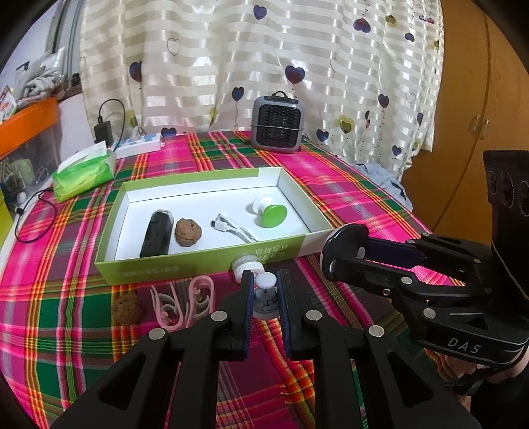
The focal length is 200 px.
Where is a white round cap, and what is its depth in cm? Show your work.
Location: (265, 280)
Edges: (254, 279), (276, 282)
Apparent span = sqrt((276 - 254)^2 + (282 - 279)^2) = 22 px
True span ≈ 1.2 cm
Depth = focal length * true span / apparent span = 200 * 1.2 / 22 = 10.9 cm
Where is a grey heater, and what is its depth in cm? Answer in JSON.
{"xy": [278, 118], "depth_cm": 40.5}
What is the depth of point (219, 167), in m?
0.37
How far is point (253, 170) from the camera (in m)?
0.29
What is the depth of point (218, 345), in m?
0.07
